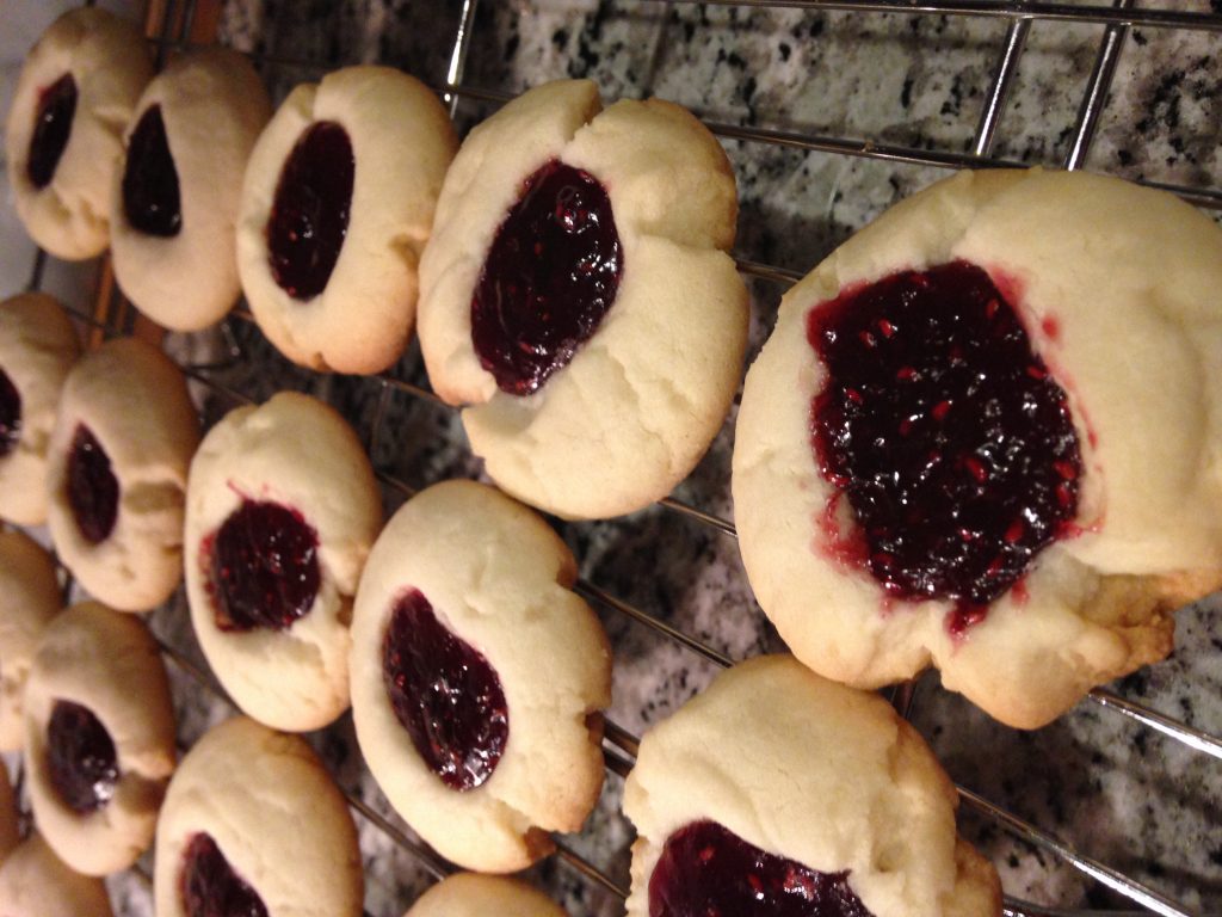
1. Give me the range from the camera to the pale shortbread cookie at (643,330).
Approx. 16.1 cm
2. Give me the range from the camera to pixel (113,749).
Approx. 23.5 cm
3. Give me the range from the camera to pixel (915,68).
Approx. 17.2 cm
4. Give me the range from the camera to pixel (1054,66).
Approx. 16.3 cm
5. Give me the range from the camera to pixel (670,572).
Approx. 19.4 cm
